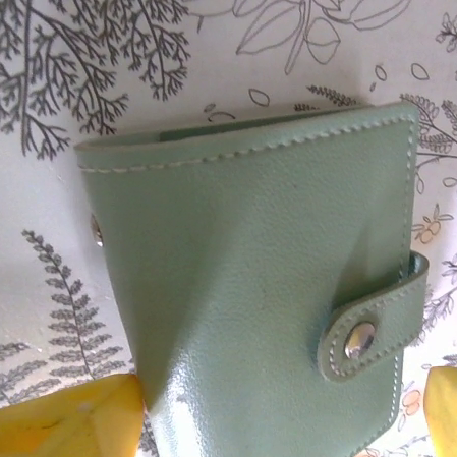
- How far left/right must the TCP travel to sit in line with the card holder at (263, 276), in inches? Number only. Positive means right.
= -0.2
- As viewed from the wrist camera, by how much is the card holder at (263, 276) above or below the gripper's line, in inches? Number only. Count down as positive.
= -1.2
